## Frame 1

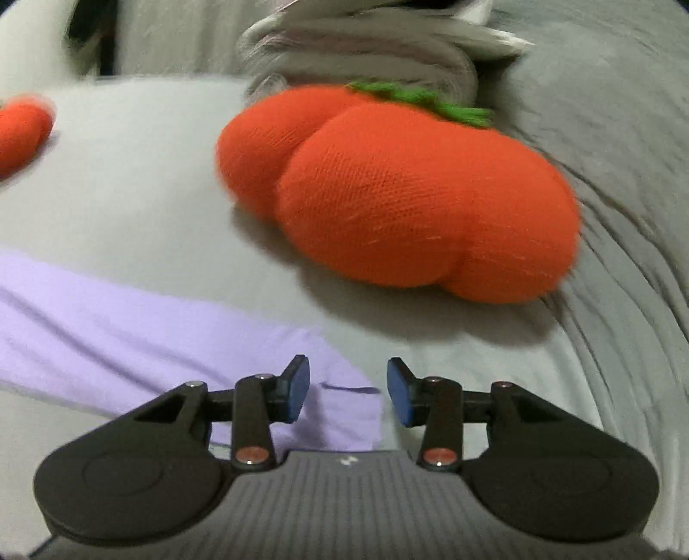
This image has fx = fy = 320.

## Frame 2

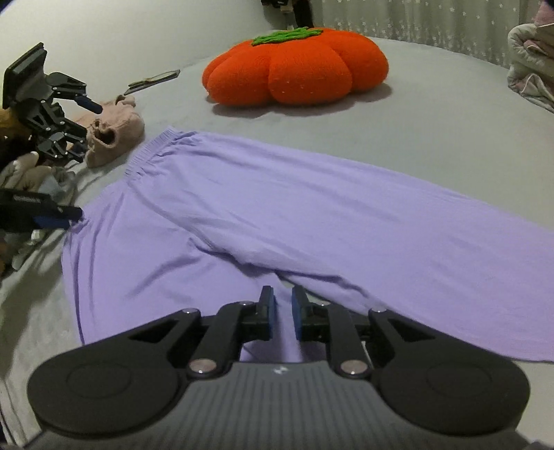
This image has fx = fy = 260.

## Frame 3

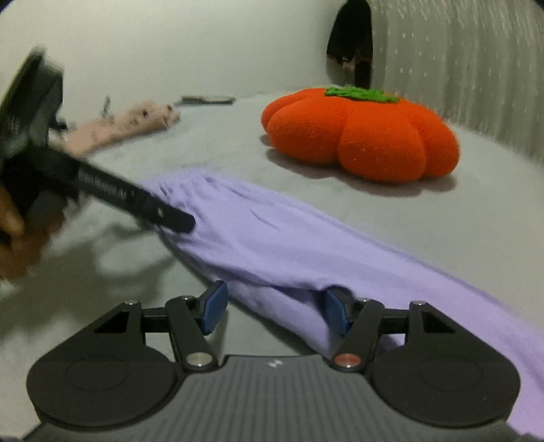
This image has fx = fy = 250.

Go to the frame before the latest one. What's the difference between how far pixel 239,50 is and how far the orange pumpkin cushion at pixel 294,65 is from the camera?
Pixel 239,50 is 4.5 inches farther back.
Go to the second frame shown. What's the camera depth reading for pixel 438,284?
About 6.2 inches.
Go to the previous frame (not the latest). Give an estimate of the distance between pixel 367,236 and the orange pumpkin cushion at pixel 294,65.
Straight line: 11.5 inches.
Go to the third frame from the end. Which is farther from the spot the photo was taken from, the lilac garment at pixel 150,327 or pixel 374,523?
The farther one is the lilac garment at pixel 150,327.
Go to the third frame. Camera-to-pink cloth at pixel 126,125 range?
Estimated at 22.3 inches.
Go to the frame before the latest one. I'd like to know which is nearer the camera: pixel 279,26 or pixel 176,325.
Pixel 176,325, it seems.
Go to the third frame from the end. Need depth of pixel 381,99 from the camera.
Roughly 10.4 inches.
